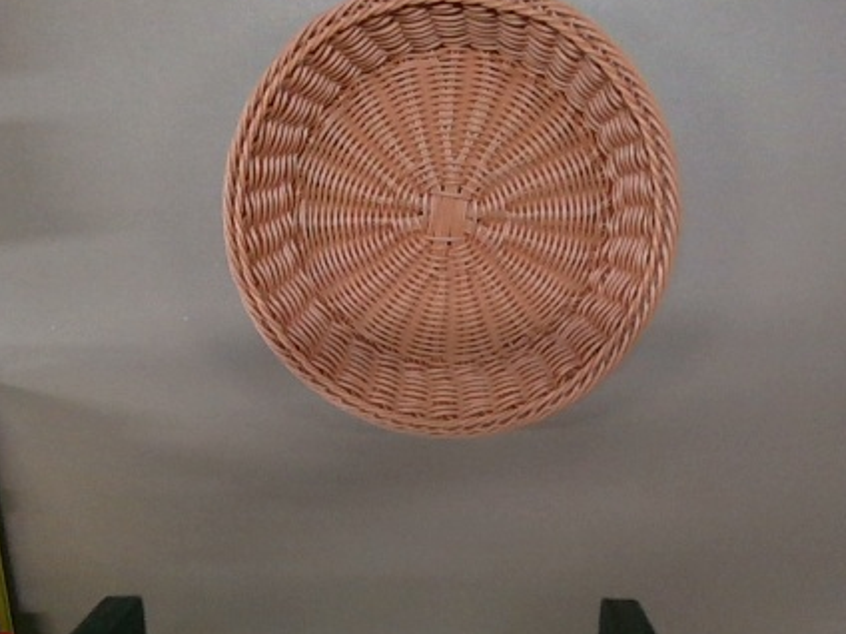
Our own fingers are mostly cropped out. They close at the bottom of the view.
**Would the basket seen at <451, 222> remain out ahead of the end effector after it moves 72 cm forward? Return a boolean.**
False

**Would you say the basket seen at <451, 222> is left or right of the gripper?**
Should be right.

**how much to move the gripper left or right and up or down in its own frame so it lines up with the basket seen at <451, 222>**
Shift 2.5 cm to the right and 8.6 cm up.

